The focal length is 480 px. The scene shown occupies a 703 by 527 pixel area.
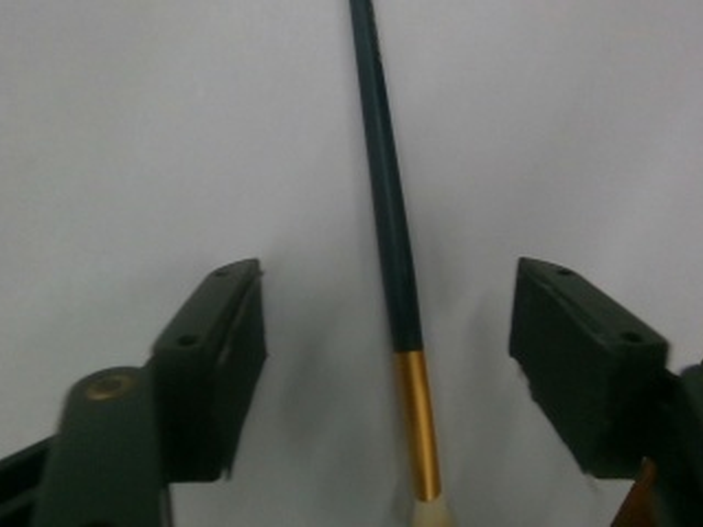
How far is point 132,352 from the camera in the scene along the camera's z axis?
11.0 centimetres

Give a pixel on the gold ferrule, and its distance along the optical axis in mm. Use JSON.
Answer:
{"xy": [418, 422], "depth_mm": 116}

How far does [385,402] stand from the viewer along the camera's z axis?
12.1 cm

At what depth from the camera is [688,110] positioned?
0.14m

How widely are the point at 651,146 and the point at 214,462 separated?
14.2cm

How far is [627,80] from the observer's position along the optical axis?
0.14m

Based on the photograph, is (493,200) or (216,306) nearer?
(216,306)

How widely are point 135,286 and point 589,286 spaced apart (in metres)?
0.10

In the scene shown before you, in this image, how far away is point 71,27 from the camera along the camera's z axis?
10.9cm

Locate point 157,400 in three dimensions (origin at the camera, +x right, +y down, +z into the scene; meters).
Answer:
(-0.026, 0.019, 0.063)

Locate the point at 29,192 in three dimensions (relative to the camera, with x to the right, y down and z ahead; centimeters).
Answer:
(-7.4, -1.6, 10.6)

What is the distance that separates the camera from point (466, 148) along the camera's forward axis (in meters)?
0.13

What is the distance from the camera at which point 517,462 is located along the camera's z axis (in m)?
0.13

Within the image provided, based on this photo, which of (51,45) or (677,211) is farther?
(677,211)

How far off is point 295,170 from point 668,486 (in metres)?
0.10

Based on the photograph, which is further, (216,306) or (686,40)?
(686,40)

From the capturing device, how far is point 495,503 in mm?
126

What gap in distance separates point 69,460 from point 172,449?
0.02 m
